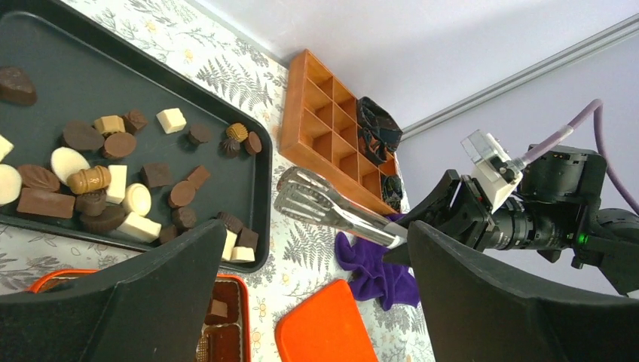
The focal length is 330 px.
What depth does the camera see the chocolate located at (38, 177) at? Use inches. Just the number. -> 10.8
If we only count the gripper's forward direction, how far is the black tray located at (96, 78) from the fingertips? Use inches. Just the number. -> 9.4
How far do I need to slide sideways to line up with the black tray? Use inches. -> 9.8 to the left
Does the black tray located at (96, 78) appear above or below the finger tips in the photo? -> above
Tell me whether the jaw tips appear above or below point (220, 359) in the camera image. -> above
